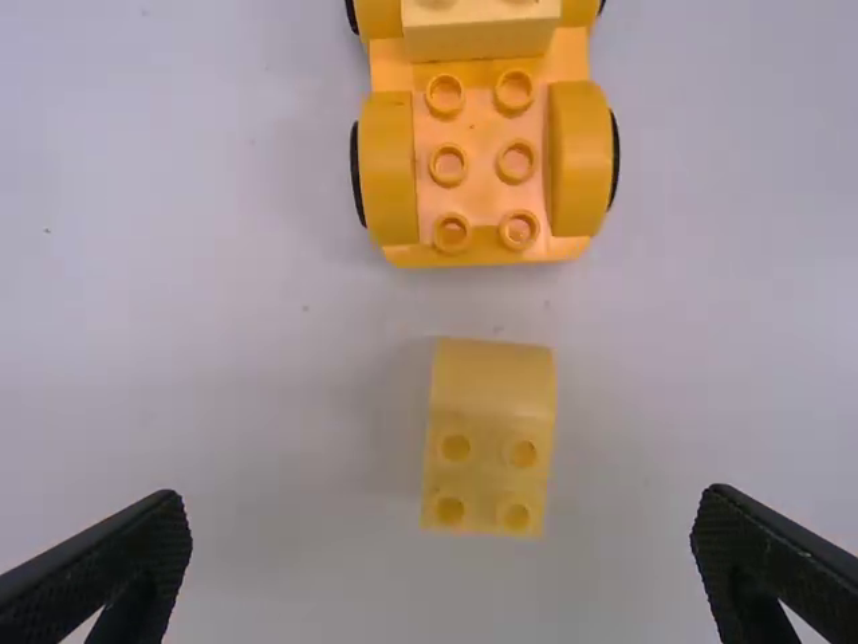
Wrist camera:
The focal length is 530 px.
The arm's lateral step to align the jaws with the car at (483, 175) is 1.0 cm to the right.
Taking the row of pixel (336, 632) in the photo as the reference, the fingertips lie above it.
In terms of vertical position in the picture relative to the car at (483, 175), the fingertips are further down.
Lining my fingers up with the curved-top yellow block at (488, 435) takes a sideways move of 1.2 cm to the right.
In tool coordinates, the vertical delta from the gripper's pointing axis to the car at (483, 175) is 5.1 cm up.
